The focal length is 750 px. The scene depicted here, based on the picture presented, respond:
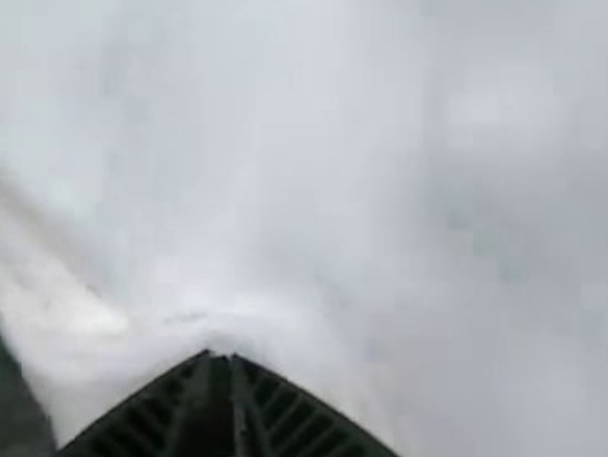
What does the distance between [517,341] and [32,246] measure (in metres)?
0.087

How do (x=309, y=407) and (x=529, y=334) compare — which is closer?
(x=309, y=407)

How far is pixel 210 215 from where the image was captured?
0.126 m

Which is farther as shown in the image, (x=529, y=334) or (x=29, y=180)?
(x=529, y=334)

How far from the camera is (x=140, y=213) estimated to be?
12.3 centimetres

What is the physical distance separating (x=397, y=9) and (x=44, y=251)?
6.8 centimetres

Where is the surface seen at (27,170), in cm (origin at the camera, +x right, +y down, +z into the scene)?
(-4.3, -0.9, 11.6)

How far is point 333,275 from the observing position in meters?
0.131

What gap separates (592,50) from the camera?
0.127 metres

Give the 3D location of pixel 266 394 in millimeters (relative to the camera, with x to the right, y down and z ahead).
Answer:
(-6, 27, 120)

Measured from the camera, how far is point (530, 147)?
129 millimetres

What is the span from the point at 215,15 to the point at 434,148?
42 mm

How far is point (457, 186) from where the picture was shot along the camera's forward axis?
0.427 ft

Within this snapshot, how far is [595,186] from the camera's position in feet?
0.435

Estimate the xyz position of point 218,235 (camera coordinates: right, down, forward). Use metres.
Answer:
(-0.014, 0.001, 0.127)

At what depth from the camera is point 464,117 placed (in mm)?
127

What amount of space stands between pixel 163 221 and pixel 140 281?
0.011 meters

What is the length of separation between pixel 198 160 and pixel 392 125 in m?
0.033

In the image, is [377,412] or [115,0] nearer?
[115,0]

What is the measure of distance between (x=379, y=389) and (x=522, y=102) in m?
0.056

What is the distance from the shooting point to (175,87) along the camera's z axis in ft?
0.395
